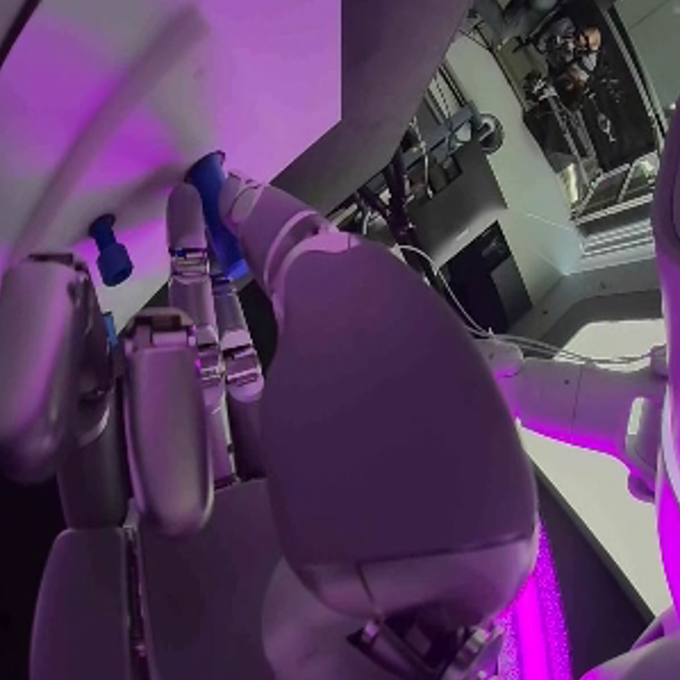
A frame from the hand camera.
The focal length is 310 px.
How far is the point at (x=346, y=19) to the point at (x=478, y=210) (millimeters)? Just the number.
Answer: 1489
What's the distance from my viewpoint to the point at (x=508, y=228) (millimeters)? Just the number.
Answer: 2734
Of the point at (x=39, y=135) and the point at (x=440, y=158), which one is farther from the camera?
Answer: point at (x=440, y=158)
From where the camera sits, does the point at (x=346, y=19) lie nearer than the point at (x=478, y=210)?
Answer: yes
From where the camera sits, does the point at (x=128, y=108) lie nearer than the point at (x=85, y=237)?
Answer: yes
What's the spatial distance between the point at (x=85, y=237) and the point at (x=128, y=108) (millimeters)? Just the number.
Answer: 53
What's the distance between the point at (x=39, y=135) and the point at (x=508, y=228) (millimeters)? Just the number.
Answer: 3315
